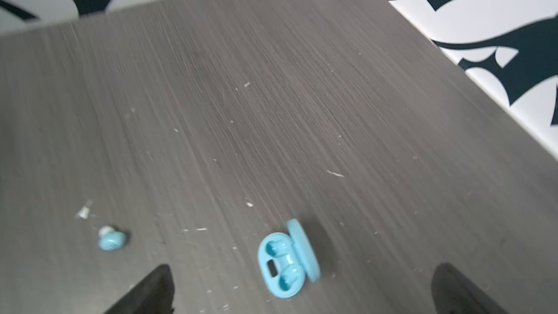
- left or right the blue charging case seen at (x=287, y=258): left
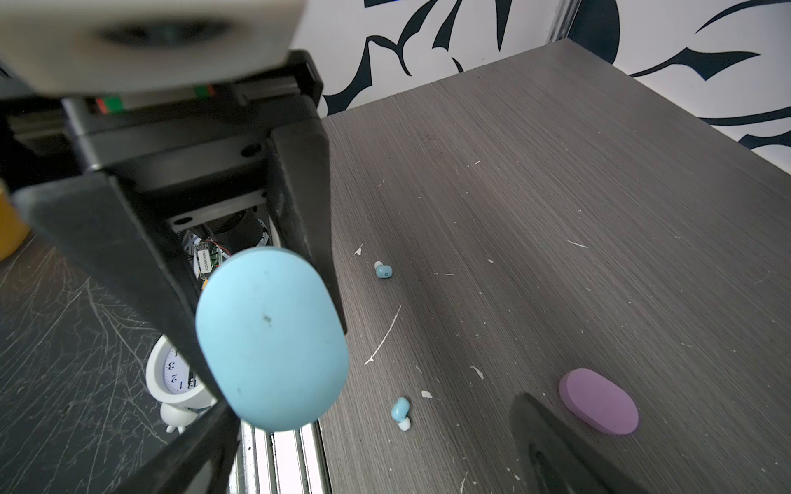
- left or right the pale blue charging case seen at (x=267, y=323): left
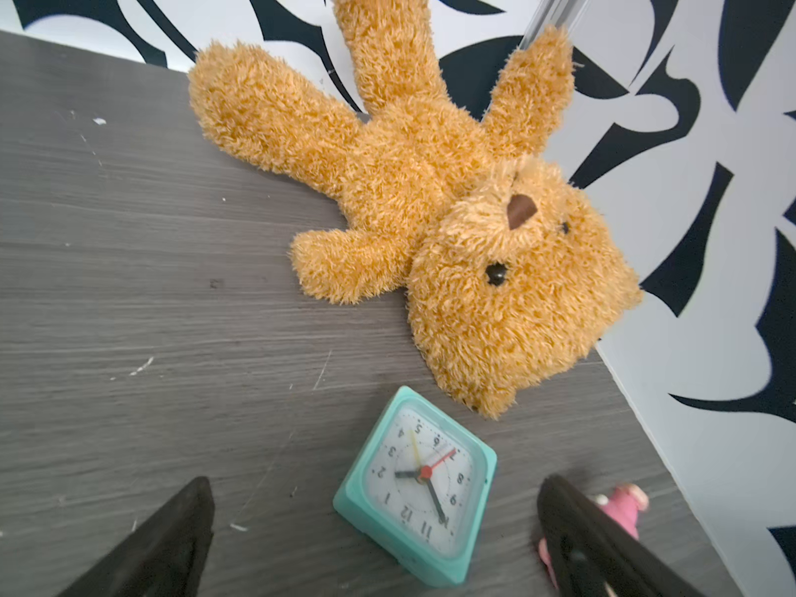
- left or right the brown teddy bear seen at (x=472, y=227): right
